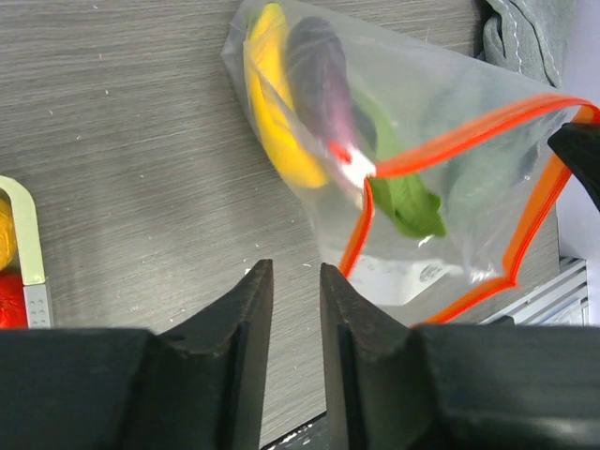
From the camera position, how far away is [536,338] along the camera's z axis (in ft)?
0.113

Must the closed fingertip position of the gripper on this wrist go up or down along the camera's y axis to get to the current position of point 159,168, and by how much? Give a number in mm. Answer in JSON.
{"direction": "up", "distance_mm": 67}

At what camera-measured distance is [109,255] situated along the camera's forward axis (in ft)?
1.001

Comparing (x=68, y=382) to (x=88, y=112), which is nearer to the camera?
(x=68, y=382)

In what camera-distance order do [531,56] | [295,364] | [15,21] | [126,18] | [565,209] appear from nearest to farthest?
[15,21] → [126,18] → [295,364] → [531,56] → [565,209]

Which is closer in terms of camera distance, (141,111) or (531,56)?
(141,111)

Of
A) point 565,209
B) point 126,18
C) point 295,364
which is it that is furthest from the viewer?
point 565,209

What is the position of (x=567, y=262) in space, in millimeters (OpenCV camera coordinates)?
(463, 61, 629)

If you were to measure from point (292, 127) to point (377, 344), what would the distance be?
0.233 metres

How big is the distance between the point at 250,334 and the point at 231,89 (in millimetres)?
296

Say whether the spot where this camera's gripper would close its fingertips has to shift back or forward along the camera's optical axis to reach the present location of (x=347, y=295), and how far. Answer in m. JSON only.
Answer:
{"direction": "back", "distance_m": 0.045}

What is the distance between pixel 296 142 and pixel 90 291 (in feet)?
0.686

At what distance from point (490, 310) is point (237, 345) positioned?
22.22 inches

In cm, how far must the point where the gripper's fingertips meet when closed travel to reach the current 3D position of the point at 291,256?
23.2

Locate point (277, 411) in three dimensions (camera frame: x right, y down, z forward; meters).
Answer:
(-0.025, 0.199, 0.395)

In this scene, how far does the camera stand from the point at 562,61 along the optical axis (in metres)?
0.515

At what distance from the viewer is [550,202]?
19.7 cm

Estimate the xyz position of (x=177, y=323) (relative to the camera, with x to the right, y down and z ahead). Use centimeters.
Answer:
(-11.3, 8.9, 33.7)

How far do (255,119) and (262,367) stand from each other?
23.2cm

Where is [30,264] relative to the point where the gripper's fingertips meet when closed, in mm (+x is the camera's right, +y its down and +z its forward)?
(-156, 5, 63)

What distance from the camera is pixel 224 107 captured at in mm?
334

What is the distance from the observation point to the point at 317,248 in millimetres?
394

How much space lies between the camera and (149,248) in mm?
319

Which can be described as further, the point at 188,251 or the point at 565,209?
the point at 565,209

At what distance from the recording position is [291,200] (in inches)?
14.75

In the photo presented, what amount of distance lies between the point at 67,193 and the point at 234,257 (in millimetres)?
149

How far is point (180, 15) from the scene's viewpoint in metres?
0.308
